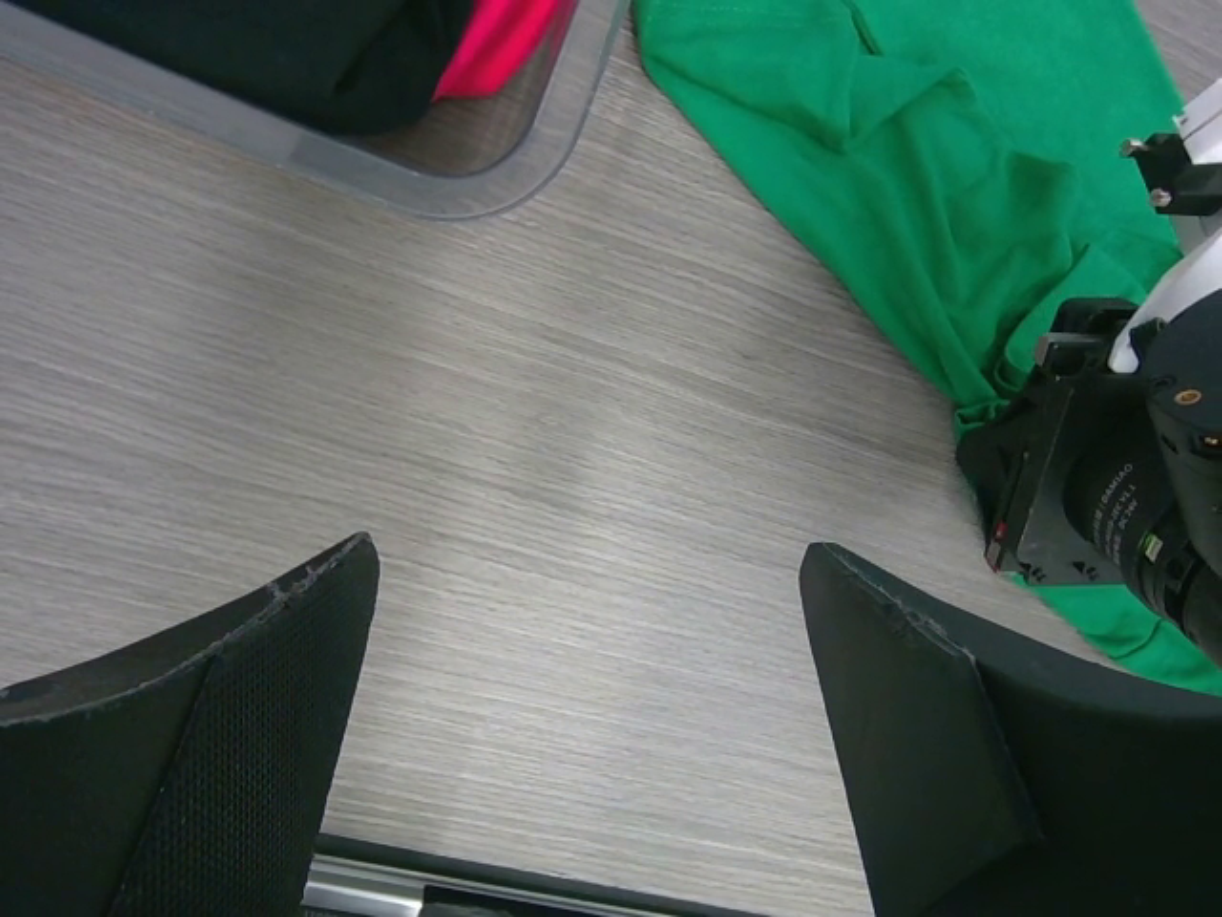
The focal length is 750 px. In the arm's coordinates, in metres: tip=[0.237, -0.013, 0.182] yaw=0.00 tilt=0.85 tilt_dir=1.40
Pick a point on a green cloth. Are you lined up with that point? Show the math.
Green cloth: pixel (930, 142)
Where the gripper would land, going straight down: (522, 490)
Gap right in the picture ≈ 0.183 m
Gap up in the picture ≈ 0.157 m
Picture right, in the arm's axes = (cos(yaw), sin(yaw)) = (cos(0.00), sin(0.00)) = (1.000, 0.000)
Picture up, in the arm's axes = (-sin(yaw), cos(yaw)) = (0.000, 1.000)
Move = gap right × picture right + gap up × picture up = 0.183 × (1.000, 0.000) + 0.157 × (0.000, 1.000) = (0.183, 0.157) m
Target = tip + move = (0.237, -0.013) + (0.183, 0.157) = (0.420, 0.144) m
Distance to move = √(0.183² + 0.157²) = 0.241 m
Lined up (within 0.02 m)? 0.241 ≥ 0.02, so no
